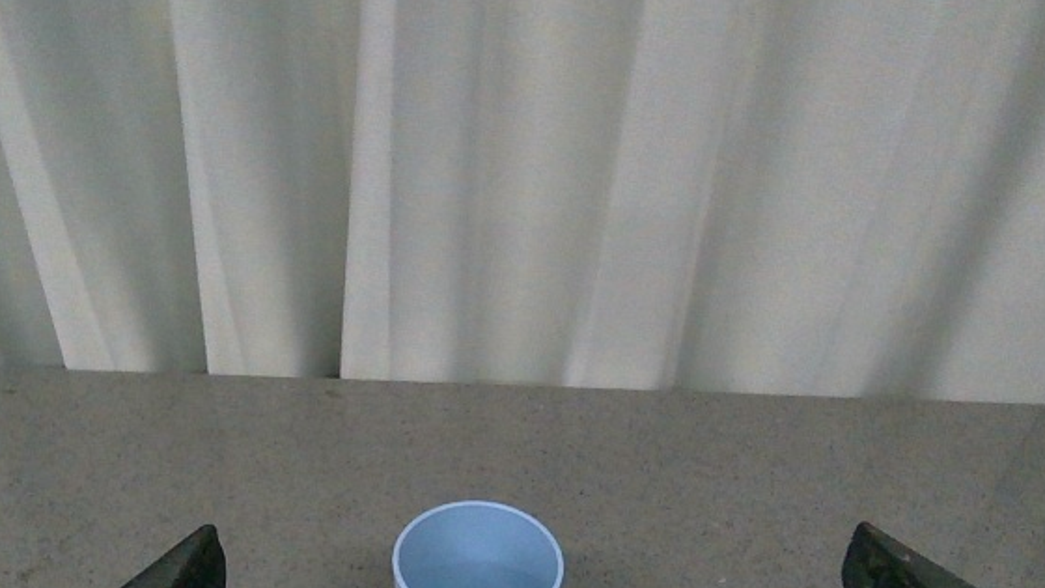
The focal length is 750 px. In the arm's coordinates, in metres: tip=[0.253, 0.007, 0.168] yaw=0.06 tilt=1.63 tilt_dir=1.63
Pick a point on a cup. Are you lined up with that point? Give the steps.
Cup: pixel (480, 566)
Where the gripper would land if lowered straight down: below the picture
Error right in the picture ≈ 0.010 m
Error up in the picture ≈ 0.226 m
Picture right, in the arm's axes = (cos(yaw), sin(yaw)) = (cos(0.06), sin(0.06)) = (0.998, 0.060)
Picture up, in the arm's axes = (-sin(yaw), cos(yaw)) = (-0.060, 0.998)
Move = error right × picture right + error up × picture up = 0.010 × (0.998, 0.060) + 0.226 × (-0.060, 0.998) = (-0.004, 0.226) m
Goal = tip + move = (0.253, 0.007) + (-0.004, 0.226) = (0.249, 0.233) m
Length of the move = √((-0.004)² + 0.226²) = 0.226 m
Lined up (within 0.02 m)? 0.226 ≥ 0.02, so no
